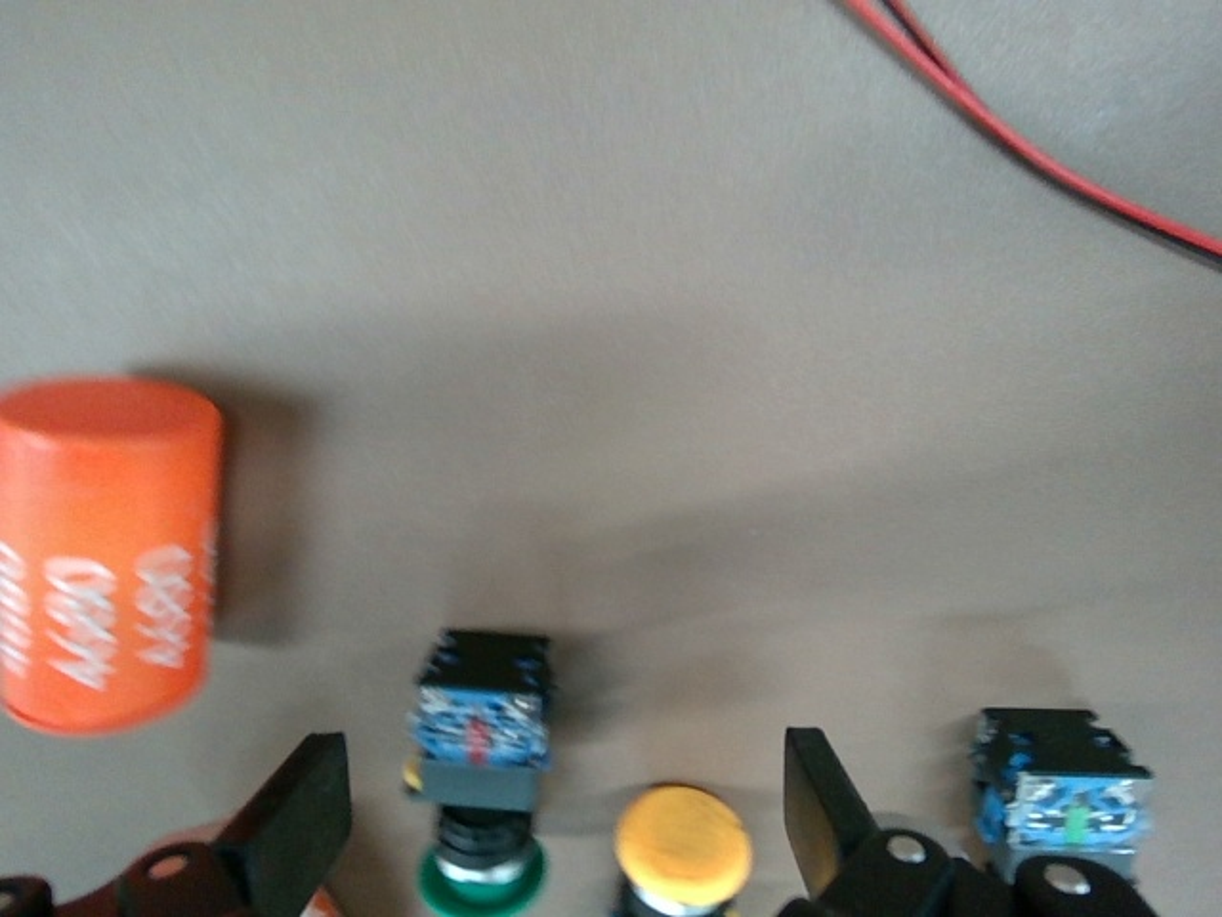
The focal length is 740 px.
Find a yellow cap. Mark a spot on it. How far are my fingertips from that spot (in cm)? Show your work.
Where the fingertips would meet: at (570, 746), depth ≈ 16.4 cm
Yellow cap: at (680, 841), depth ≈ 21.3 cm
Ahead = object depth − fingertip depth = 21.3 − 16.4 = 4.9 cm
Right of the fingertips ≈ 2.9 cm
Down from the fingertips ≈ 4.6 cm
Total distance = √(ahead² + right² + down²) = √(4.9² + 2.9² + 4.6²) = 7.3 cm
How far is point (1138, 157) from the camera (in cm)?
16.7
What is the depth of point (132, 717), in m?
0.19
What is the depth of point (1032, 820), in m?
0.20
